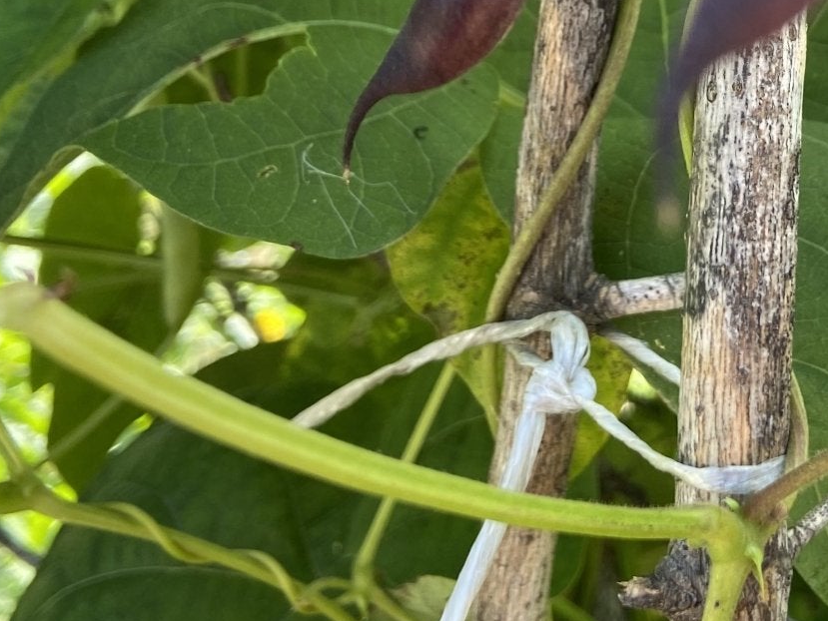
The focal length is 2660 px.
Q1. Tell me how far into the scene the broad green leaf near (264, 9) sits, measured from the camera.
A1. About 52.0cm

